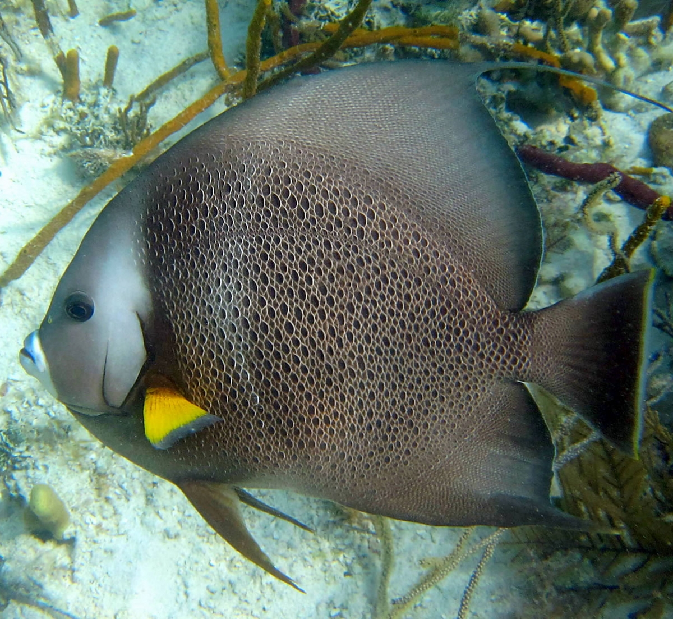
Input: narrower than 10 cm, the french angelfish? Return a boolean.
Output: False
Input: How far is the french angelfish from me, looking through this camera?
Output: 27.8 cm
